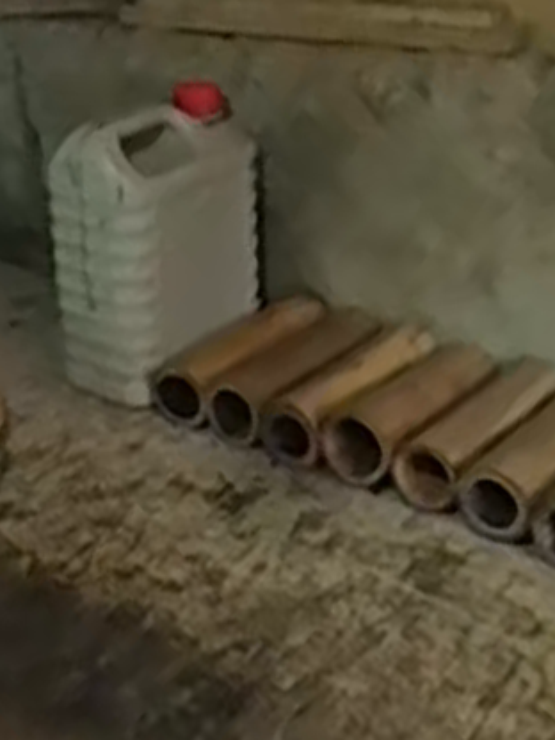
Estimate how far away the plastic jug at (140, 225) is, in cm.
113.3
